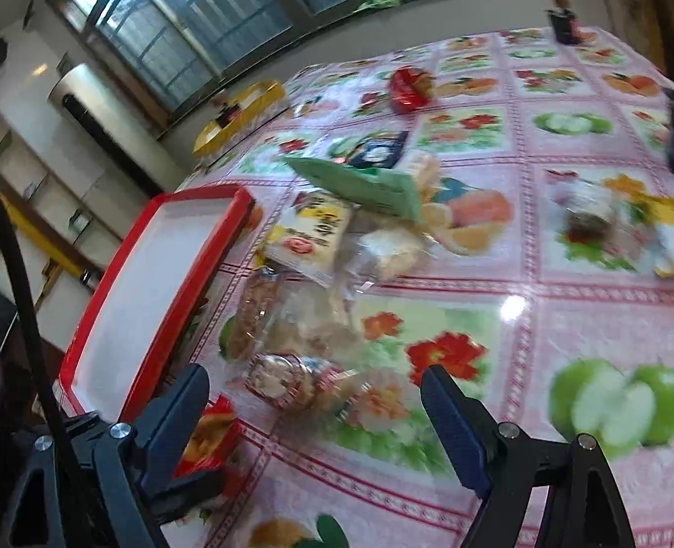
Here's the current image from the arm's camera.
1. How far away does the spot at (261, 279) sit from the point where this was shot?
25.6cm
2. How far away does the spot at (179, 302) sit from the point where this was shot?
23.4cm
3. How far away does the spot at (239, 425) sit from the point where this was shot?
17.5cm
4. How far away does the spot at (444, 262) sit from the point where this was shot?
18.5cm
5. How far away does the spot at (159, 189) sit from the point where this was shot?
172.0cm
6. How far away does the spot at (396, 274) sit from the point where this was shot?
19.5cm
